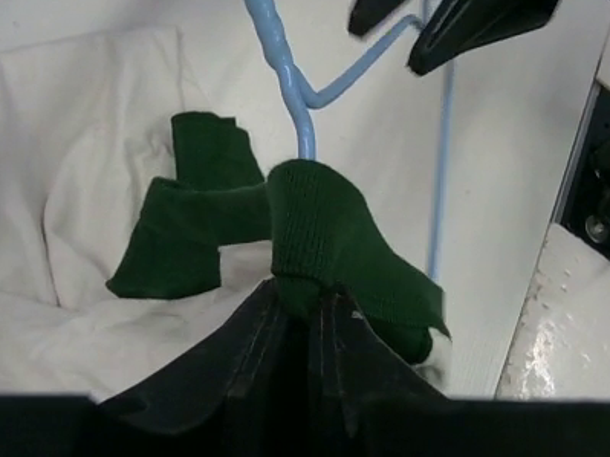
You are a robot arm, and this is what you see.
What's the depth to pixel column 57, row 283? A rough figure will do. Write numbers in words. Four hundred seven millimetres.
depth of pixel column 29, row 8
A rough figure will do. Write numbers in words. Four hundred fifty-five millimetres.
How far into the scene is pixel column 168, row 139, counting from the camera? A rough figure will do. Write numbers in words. Four hundred sixty-one millimetres.
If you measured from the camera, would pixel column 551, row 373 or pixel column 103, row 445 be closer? Pixel column 103, row 445.
